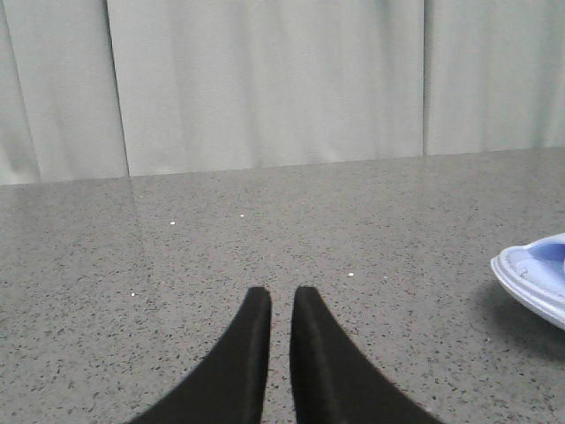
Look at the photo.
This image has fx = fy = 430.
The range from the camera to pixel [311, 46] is 0.59 m.
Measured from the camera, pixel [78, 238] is 0.42 m away.
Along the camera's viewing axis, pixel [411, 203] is 0.47 m out.
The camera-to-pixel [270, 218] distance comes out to 0.45 m.
